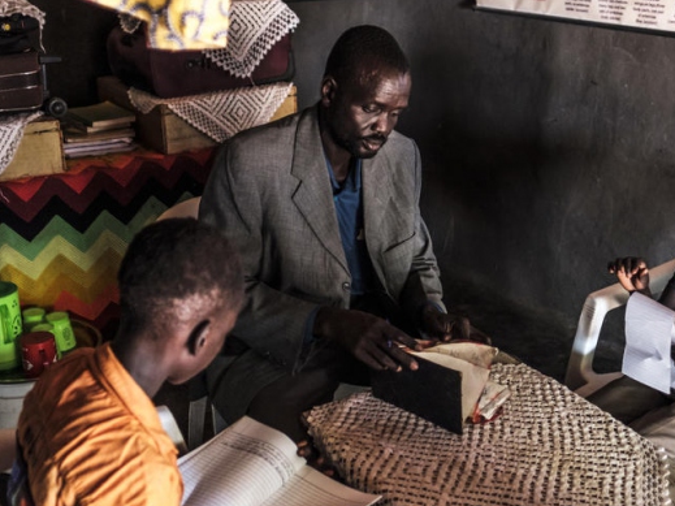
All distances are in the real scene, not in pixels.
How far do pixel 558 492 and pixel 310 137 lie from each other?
1.22 metres

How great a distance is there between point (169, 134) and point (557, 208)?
1.70 metres

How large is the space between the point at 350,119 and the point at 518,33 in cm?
191

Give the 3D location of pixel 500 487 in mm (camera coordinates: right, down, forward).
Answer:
(304, 438, 1682)

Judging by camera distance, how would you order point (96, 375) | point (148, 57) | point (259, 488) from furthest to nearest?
point (148, 57)
point (259, 488)
point (96, 375)

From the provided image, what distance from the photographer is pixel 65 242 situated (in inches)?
134

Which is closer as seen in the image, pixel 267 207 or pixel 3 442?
pixel 3 442

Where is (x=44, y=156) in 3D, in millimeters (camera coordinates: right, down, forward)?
(-1065, -349, 3333)

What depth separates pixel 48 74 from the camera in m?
3.87

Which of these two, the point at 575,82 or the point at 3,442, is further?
the point at 575,82

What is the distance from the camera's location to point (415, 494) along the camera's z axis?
1.67 m

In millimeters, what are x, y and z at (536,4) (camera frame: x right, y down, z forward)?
(836, -1042, 3857)

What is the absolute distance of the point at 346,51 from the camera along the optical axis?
2366 mm

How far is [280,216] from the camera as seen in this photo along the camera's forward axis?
248cm

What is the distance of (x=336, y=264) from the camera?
98.5 inches

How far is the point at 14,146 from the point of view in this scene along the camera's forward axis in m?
3.17

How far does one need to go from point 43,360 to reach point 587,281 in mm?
2294

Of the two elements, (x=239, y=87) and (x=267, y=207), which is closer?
(x=267, y=207)

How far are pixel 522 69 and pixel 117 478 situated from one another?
315cm

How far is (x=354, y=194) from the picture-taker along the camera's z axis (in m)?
2.59

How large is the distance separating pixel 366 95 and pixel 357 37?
0.53 feet

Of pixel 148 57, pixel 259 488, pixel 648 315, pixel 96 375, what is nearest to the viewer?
pixel 96 375

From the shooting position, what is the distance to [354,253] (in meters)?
2.64
